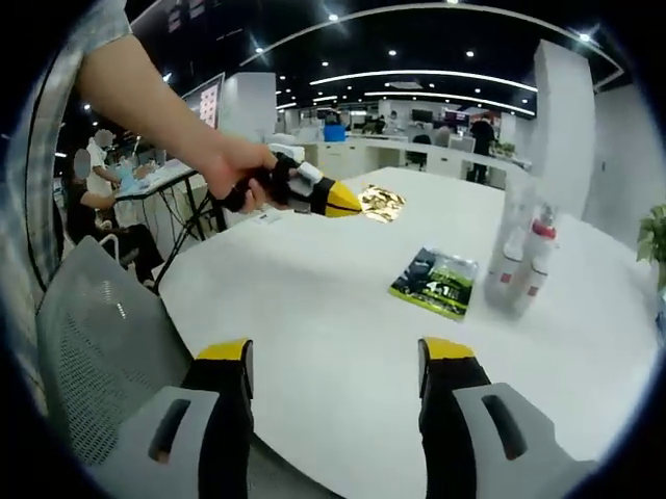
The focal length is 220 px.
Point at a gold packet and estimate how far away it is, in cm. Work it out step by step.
Pixel: (382, 205)
Edges: (359, 195), (399, 213)
Size in the image = √((399 - 359)² + (213 - 195)²) = 44 px
Actual size ≈ 5.9 cm
Depth = focal length × actual size / size in the image = 220 × 5.9 / 44 = 29.5 cm
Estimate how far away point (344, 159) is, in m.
2.742
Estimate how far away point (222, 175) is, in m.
0.243
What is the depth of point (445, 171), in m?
2.008
